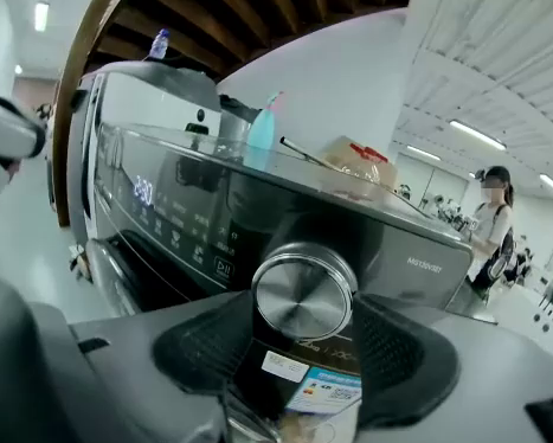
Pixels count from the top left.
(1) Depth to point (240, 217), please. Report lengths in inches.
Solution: 4.8 in.
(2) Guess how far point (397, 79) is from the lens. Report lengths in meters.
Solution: 1.222 m.
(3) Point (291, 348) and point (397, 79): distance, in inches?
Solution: 86.6 in.
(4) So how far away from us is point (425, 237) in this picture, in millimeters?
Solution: 86 mm.
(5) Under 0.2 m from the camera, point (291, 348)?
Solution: Yes.
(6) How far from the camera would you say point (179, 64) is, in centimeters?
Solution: 127.0 cm.
